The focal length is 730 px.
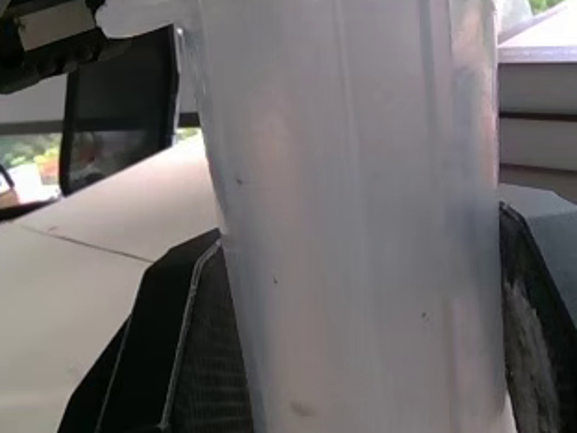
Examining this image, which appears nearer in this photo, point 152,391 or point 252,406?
point 152,391

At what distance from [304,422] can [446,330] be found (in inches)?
0.81

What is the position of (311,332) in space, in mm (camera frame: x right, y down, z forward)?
(3, 13, 85)

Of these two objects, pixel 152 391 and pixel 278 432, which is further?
pixel 278 432

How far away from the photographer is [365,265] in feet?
0.268

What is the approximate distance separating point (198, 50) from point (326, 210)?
0.072ft

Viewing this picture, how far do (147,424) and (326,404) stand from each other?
0.031 meters

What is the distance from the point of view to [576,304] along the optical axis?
0.066m

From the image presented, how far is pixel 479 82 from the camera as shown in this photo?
0.257 feet

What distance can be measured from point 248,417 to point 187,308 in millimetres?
23

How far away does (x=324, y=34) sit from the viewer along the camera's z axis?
0.240 ft

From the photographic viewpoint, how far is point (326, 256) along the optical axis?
0.267 ft

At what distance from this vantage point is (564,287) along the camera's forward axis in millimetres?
69

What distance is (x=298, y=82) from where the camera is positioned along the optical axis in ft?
0.247

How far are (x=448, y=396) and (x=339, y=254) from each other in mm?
23

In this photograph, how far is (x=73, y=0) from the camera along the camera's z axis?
17.9 cm

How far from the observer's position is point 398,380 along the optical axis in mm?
86

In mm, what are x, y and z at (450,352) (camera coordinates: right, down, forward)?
(19, 16, 86)

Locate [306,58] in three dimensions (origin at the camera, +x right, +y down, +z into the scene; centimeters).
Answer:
(0.2, -1.6, 7.4)

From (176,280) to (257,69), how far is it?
2.5 cm
